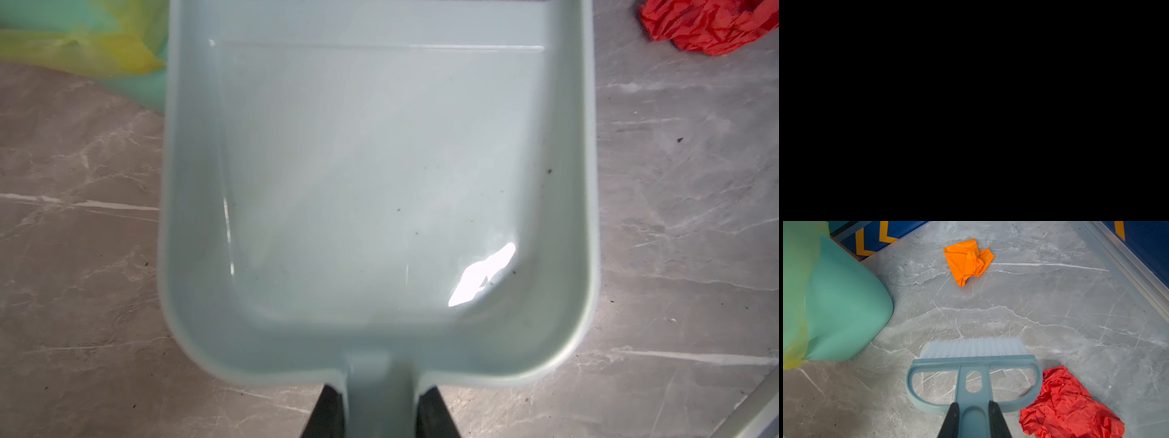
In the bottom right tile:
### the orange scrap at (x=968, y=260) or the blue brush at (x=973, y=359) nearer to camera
The blue brush

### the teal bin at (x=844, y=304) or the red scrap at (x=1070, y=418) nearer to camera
The red scrap

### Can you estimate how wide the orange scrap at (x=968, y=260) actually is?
9.5 centimetres

